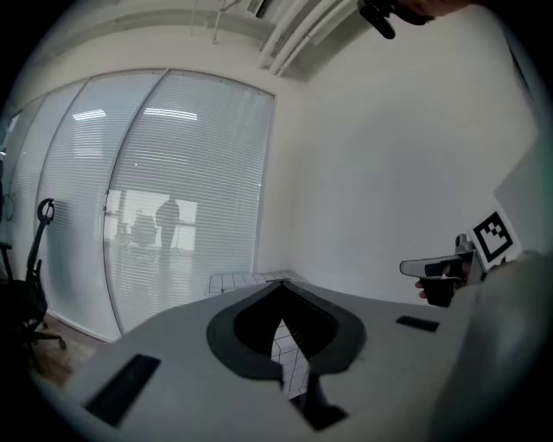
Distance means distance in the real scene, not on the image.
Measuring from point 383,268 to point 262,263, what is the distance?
0.731 metres

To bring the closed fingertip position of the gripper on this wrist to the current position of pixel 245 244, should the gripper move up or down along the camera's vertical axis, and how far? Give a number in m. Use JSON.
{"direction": "down", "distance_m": 0.121}

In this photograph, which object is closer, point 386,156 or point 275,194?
point 386,156

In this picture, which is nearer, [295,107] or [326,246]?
[326,246]

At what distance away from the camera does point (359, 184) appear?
56.1 cm

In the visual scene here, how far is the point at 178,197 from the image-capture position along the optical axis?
26.75 inches

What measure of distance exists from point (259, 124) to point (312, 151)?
483 mm

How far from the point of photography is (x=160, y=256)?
0.617 metres

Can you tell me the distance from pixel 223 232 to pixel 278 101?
128.1cm

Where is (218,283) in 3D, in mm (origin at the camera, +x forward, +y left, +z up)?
(653, 336, -362)

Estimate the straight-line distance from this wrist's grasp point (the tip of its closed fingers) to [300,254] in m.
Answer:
0.839

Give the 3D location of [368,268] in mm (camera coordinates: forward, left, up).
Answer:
(480, -393, -211)

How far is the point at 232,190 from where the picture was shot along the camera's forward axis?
32.83 inches

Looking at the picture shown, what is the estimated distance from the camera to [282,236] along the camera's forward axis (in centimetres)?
98.7

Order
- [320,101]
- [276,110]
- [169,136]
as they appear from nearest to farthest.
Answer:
1. [169,136]
2. [320,101]
3. [276,110]

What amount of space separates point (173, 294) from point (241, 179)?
902 mm

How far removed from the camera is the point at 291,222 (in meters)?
1.022

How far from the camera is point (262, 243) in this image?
910mm

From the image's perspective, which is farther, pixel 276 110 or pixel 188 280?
pixel 276 110

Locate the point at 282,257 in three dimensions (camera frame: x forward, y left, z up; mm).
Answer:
(983, -39, -296)

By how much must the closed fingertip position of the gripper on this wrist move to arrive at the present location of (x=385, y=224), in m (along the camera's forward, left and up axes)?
(0.331, -0.431, 0.032)

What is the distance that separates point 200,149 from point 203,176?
0.191m

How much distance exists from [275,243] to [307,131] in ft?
3.193

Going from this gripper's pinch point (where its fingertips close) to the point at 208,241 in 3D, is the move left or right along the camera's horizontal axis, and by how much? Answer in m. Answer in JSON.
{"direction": "left", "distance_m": 0.446}

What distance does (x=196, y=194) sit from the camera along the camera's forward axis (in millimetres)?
731

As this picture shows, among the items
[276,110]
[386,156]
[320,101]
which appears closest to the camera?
[386,156]

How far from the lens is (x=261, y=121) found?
924 millimetres
